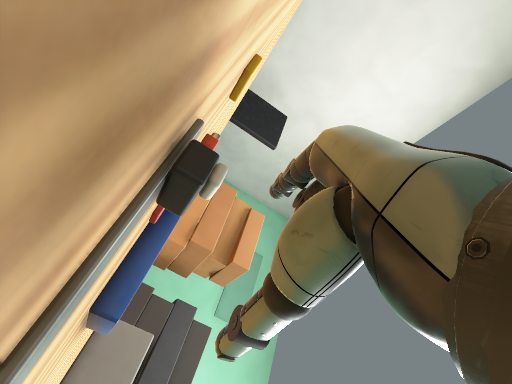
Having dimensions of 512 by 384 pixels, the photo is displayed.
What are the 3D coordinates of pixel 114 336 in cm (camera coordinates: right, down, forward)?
(-47.3, 48.3, 88.2)

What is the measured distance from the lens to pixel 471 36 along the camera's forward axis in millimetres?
1898

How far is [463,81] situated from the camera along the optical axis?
2107 mm

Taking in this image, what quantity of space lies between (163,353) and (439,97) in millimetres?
2782

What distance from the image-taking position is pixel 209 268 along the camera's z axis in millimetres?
1859

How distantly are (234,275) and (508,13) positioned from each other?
8.327 feet

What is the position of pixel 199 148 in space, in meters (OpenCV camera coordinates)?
(-0.033, -0.025, 0.153)

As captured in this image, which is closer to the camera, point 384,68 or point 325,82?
point 384,68

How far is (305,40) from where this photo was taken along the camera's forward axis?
2.208 m

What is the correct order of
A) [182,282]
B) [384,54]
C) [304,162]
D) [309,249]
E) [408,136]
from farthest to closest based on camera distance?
[182,282] > [408,136] > [384,54] > [304,162] > [309,249]

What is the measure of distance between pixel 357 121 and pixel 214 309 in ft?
7.918

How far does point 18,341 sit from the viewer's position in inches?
3.37

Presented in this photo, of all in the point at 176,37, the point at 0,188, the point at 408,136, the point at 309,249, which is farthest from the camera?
the point at 408,136

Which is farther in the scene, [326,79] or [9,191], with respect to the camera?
[326,79]

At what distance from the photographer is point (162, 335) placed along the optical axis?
1505mm

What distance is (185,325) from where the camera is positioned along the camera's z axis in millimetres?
1595

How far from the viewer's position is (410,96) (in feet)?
7.525

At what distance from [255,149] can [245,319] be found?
3124 mm

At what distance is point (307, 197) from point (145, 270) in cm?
21.7

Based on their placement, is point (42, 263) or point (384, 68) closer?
point (42, 263)

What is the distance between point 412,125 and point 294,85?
1.165 meters

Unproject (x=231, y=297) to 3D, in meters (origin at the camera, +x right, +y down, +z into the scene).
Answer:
(-0.271, 1.168, 2.924)

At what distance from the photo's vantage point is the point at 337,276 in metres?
0.091
